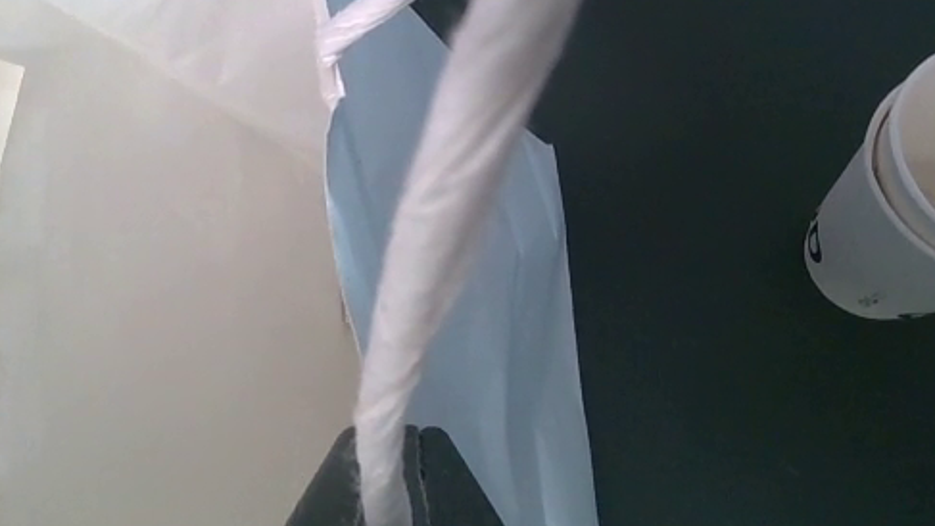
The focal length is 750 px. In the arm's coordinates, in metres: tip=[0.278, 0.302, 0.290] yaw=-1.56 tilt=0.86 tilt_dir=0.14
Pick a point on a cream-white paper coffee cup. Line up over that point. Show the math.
Cream-white paper coffee cup: pixel (903, 229)
Where the gripper would land: (394, 465)
Gap right in the image: about 0.155 m
Gap up in the image: about 0.086 m
Image right, in the arm's axes = (cos(yaw), sin(yaw)) = (cos(-1.56), sin(-1.56)) = (0.011, -1.000)
Image up, in the arm's axes = (-sin(yaw), cos(yaw)) = (1.000, 0.011)
Move = gap right * image right + gap up * image up = 0.155 * (0.011, -1.000) + 0.086 * (1.000, 0.011) = (0.088, -0.154) m
Goal = tip + move = (0.278, 0.302) + (0.088, -0.154) = (0.366, 0.148) m
Length of the move = sqrt(0.088^2 + (-0.154)^2) = 0.177 m
Already lined up (within 0.02 m)? 0.177 >= 0.02, so no
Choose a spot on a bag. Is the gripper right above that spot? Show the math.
Bag: pixel (143, 427)
Where the gripper would land: (394, 465)
Gap right in the image: about -0.105 m
Gap up in the image: about 0.021 m
Image right, in the arm's axes = (cos(yaw), sin(yaw)) = (cos(-1.56), sin(-1.56)) = (0.011, -1.000)
Image up, in the arm's axes = (-sin(yaw), cos(yaw)) = (1.000, 0.011)
Move = gap right * image right + gap up * image up = -0.105 * (0.011, -1.000) + 0.021 * (1.000, 0.011) = (0.020, 0.105) m
Goal = tip + move = (0.278, 0.302) + (0.020, 0.105) = (0.298, 0.407) m
Length of the move = sqrt(0.020^2 + 0.105^2) = 0.107 m
Lined up (within 0.02 m)? 0.107 >= 0.02, so no
